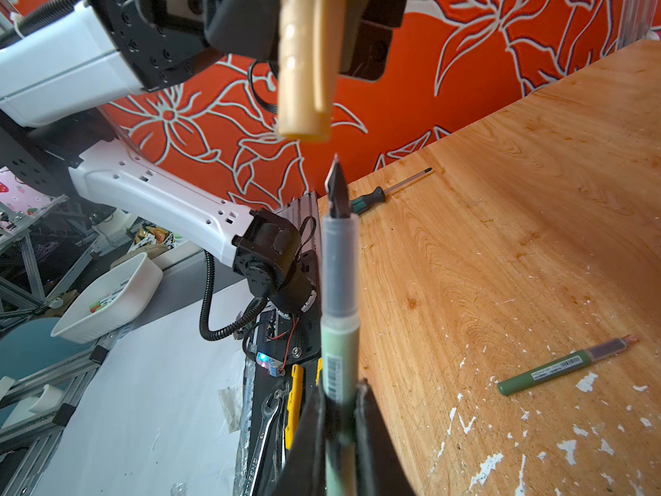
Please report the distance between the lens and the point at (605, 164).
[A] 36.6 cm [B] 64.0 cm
A
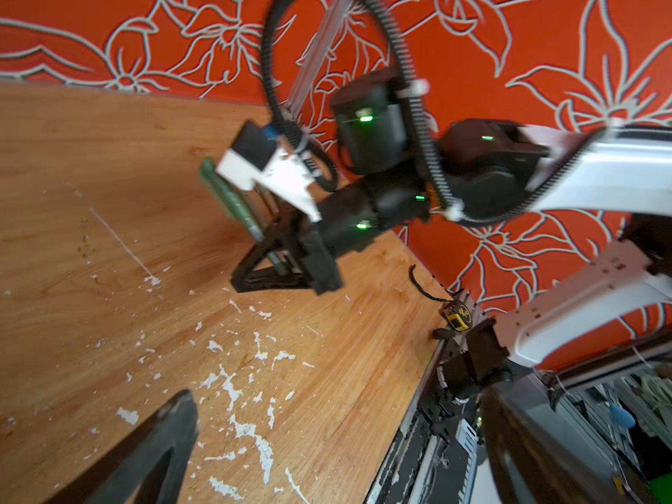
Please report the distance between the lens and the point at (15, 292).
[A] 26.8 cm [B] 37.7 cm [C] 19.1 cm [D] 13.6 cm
A
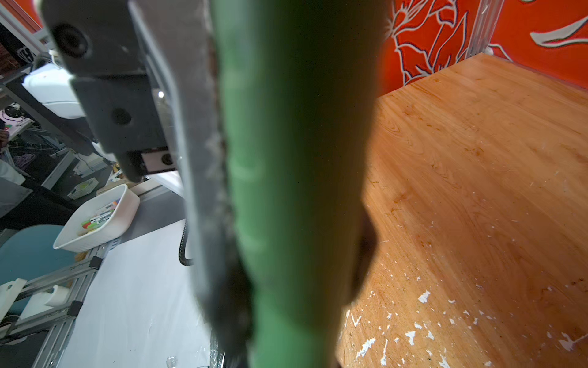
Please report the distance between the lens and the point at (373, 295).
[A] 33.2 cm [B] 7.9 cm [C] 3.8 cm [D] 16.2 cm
A
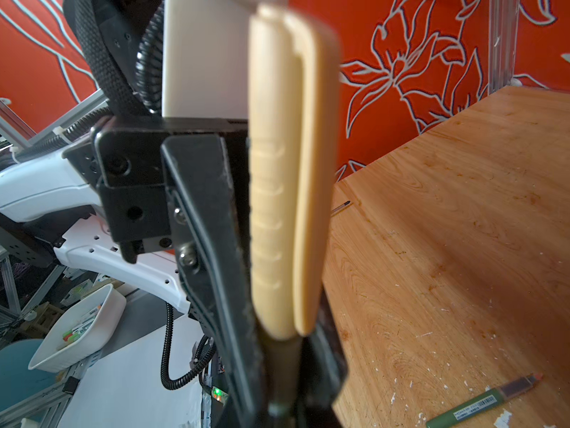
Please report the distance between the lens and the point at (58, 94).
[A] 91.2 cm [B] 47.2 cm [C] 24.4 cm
B
